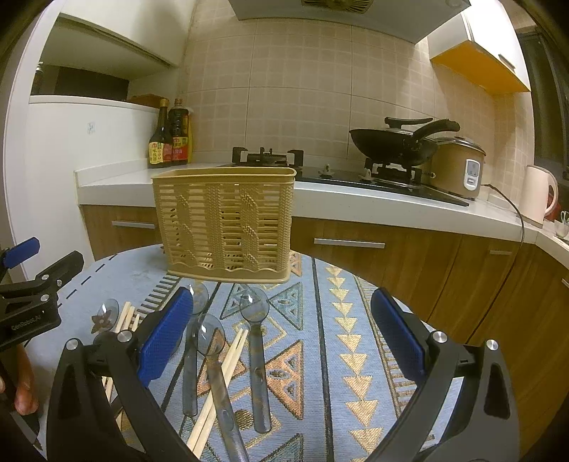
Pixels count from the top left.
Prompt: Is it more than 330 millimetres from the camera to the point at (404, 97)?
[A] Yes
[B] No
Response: A

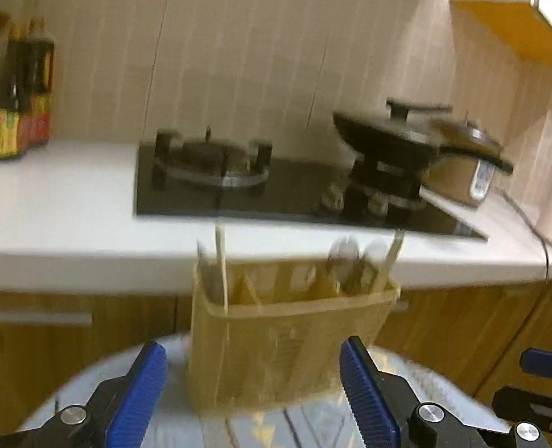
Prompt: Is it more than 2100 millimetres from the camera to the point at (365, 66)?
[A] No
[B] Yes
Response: A

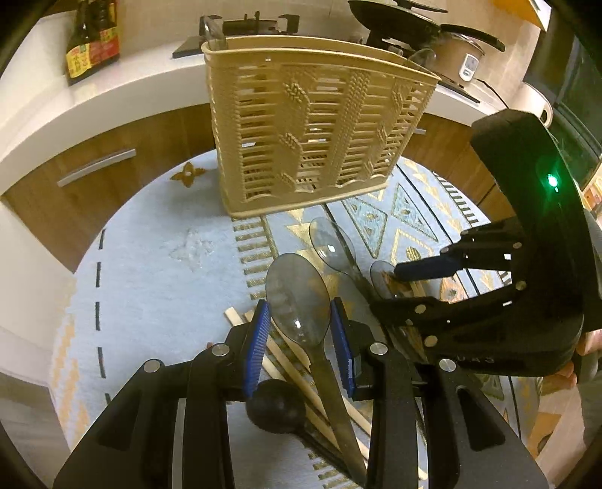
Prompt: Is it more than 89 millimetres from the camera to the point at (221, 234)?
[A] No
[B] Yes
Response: B

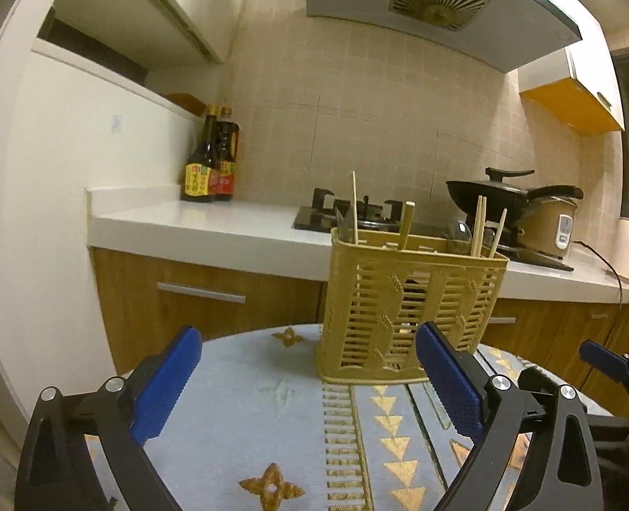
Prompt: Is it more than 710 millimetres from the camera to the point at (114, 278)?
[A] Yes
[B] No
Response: B

